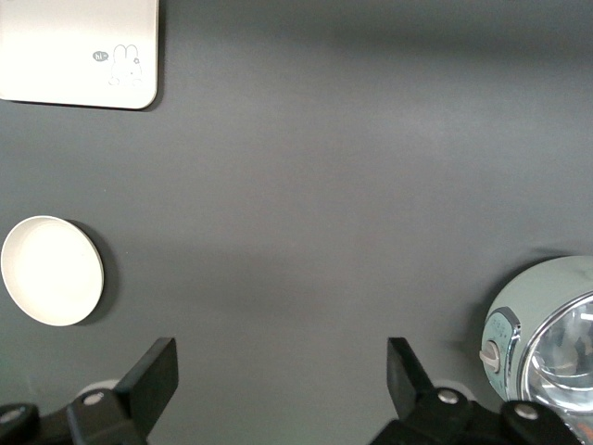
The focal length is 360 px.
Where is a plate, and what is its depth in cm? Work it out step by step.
Pixel: (50, 261)
Edges: (11, 230), (92, 310)
Size in the image = √((92 - 11)² + (310 - 230)²) = 114 px
Real size ≈ 20.4 cm
Depth = focal length · real size / size in the image = 360 · 20.4 / 114 = 64.4 cm
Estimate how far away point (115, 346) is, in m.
0.657
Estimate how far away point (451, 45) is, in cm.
49.5
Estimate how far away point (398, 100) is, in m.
0.517
